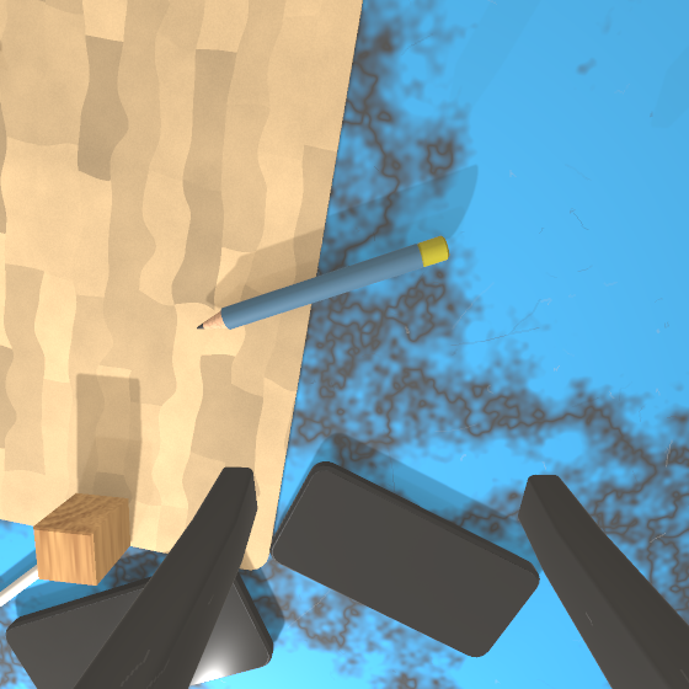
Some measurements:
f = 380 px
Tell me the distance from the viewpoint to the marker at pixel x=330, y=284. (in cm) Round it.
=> 18 cm
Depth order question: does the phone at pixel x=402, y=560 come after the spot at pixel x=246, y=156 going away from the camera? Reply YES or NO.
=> YES
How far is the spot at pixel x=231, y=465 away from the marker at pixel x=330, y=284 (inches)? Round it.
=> 5 in
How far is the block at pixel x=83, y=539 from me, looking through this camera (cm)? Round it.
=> 19 cm
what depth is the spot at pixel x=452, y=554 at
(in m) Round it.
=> 0.21 m
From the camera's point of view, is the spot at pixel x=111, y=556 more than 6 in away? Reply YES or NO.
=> YES
